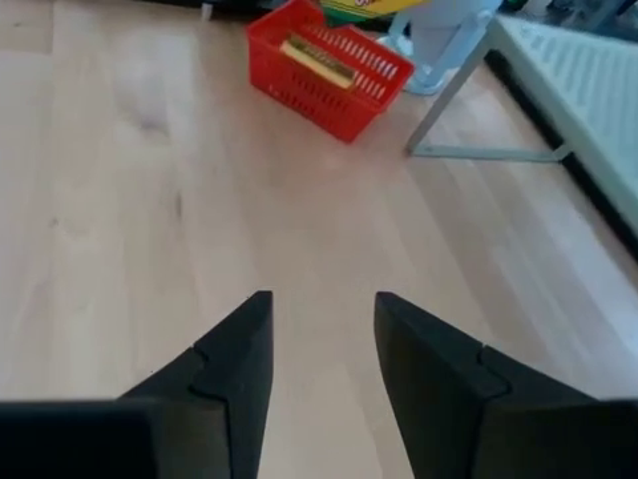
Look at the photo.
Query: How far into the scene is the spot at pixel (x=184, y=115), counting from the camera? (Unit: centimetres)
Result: 38.8 cm or so.
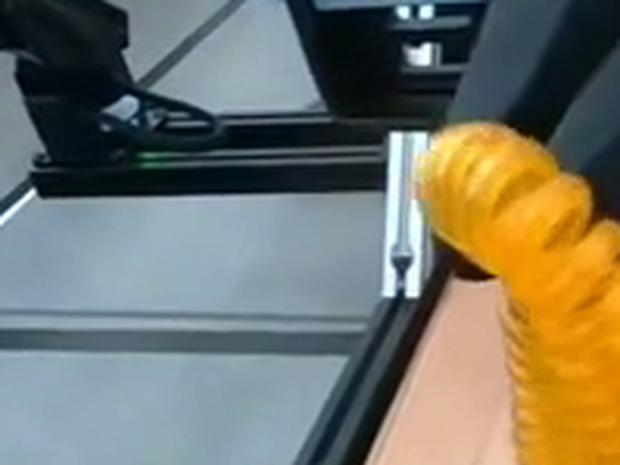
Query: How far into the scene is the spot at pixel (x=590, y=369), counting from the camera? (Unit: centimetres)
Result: 8.8 cm or so.
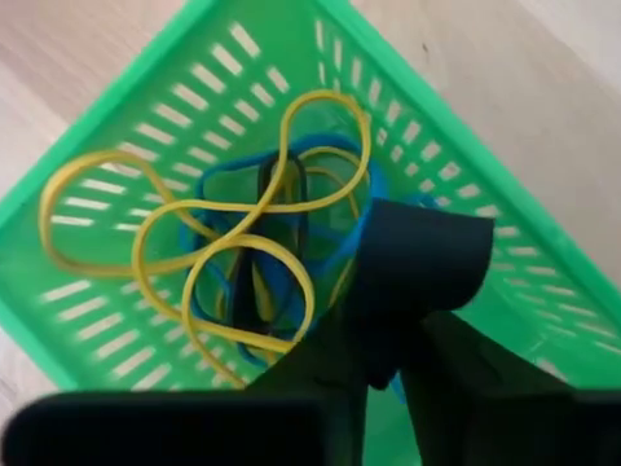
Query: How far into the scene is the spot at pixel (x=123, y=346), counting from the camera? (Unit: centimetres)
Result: 12.5 cm or so.
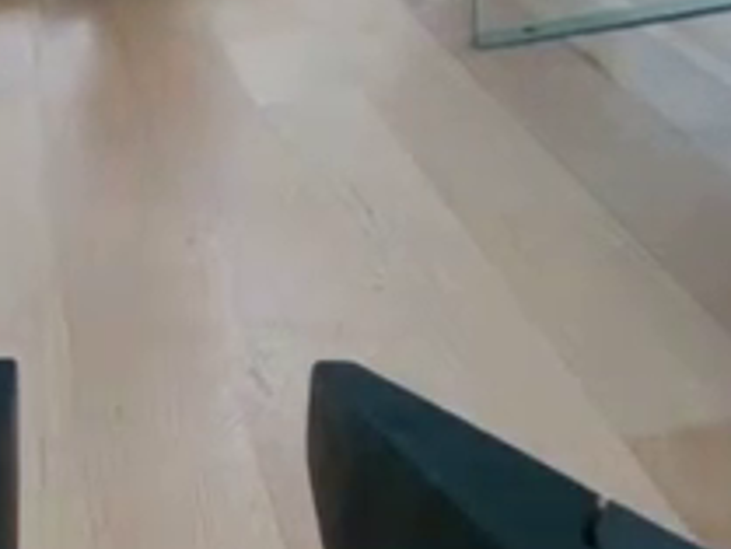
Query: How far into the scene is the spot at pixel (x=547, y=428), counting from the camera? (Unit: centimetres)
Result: 32.7 cm or so.
